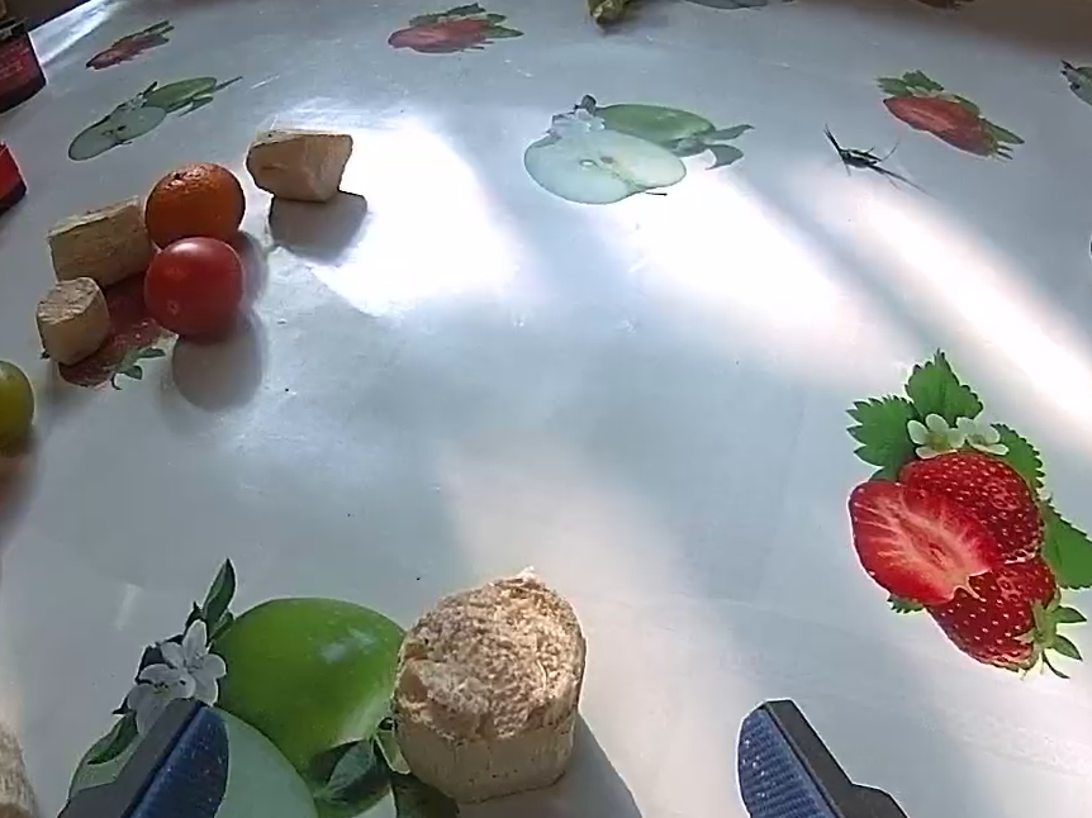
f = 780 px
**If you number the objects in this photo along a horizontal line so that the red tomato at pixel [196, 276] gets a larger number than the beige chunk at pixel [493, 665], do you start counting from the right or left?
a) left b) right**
b

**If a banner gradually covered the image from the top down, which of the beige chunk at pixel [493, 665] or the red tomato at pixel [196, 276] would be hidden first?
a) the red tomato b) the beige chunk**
a

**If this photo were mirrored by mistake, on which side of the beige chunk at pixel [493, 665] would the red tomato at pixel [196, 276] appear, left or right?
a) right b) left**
a

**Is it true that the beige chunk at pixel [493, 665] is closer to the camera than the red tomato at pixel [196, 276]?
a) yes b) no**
a

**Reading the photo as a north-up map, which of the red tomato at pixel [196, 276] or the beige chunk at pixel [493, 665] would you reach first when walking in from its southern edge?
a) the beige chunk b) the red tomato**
a

